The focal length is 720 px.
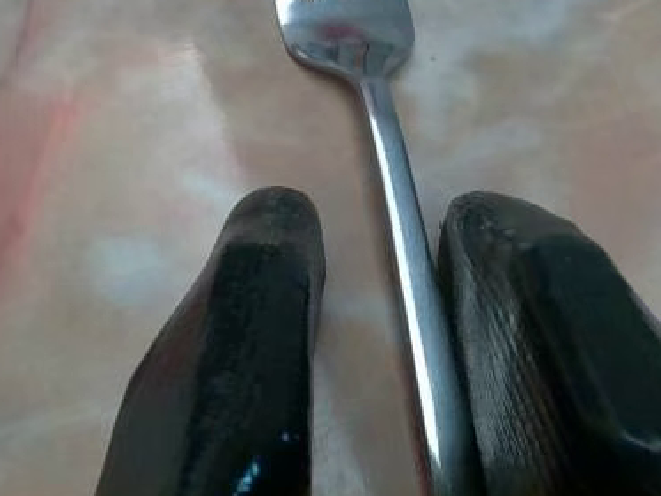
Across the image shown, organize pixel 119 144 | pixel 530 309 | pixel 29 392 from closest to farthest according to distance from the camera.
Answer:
pixel 530 309
pixel 29 392
pixel 119 144

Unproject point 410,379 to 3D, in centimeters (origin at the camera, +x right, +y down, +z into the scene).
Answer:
(1.0, 1.8, 9.6)

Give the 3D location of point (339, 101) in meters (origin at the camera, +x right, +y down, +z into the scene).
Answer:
(0.001, -0.025, 0.125)

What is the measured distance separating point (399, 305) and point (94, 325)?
0.144 ft

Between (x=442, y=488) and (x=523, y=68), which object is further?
(x=523, y=68)

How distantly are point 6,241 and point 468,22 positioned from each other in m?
0.09

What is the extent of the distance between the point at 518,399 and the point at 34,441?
0.204 feet

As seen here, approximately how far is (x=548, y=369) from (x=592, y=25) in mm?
91

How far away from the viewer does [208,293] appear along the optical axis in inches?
3.25

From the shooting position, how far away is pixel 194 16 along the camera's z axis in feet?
0.44

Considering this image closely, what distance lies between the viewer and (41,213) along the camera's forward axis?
110mm

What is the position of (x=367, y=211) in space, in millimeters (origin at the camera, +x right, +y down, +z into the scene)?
(6, -6, 112)

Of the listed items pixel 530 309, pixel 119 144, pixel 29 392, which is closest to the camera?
pixel 530 309

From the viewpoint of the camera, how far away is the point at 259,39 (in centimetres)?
13.2

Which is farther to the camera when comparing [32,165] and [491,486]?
[32,165]

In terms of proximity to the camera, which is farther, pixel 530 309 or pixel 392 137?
pixel 392 137

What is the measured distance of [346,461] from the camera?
9.0 cm

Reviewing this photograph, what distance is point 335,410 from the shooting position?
0.09 meters

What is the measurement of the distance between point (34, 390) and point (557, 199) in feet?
0.28

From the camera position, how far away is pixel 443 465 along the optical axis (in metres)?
0.09

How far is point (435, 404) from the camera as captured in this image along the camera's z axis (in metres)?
0.09

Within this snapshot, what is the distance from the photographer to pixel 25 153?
0.12 m

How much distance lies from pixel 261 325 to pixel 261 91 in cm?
6.3
